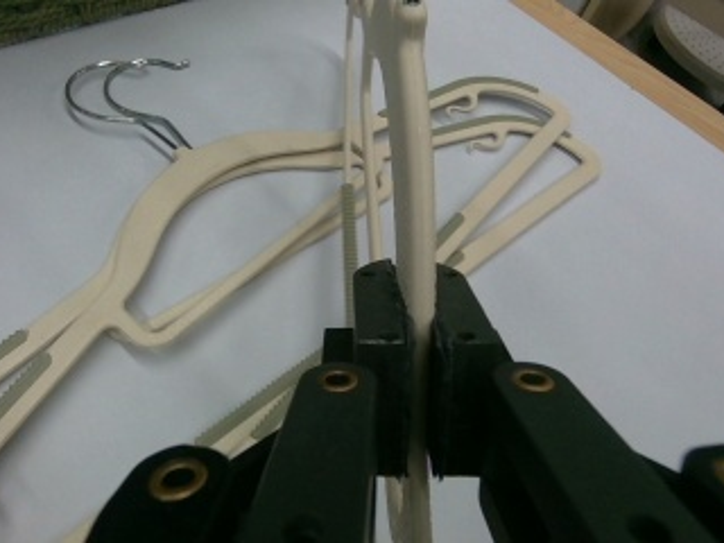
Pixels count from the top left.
Input: Report the depth value at the white counter near <675, 281>.
Output: 0.269 metres.
Input: Measure the white counter near <675, 281> to the spot at <254, 123>, straight line.
Output: 0.247 metres.
Input: what is distance of the spot at <507, 367> to the camera
Output: 0.075 metres.
Input: i need the depth for the spot at <297, 170>
Output: 0.257 metres.
Input: Camera-to-spot at <188, 394> range?
Output: 0.185 metres.
Input: Estimate depth: the spot at <661, 347>.
Output: 0.243 metres.
Input: How distant is the spot at <392, 66> from the spot at <464, 521>?
Output: 0.164 metres.
Input: The spot at <254, 123> is less than 0.5 metres from camera, true?
Output: Yes.
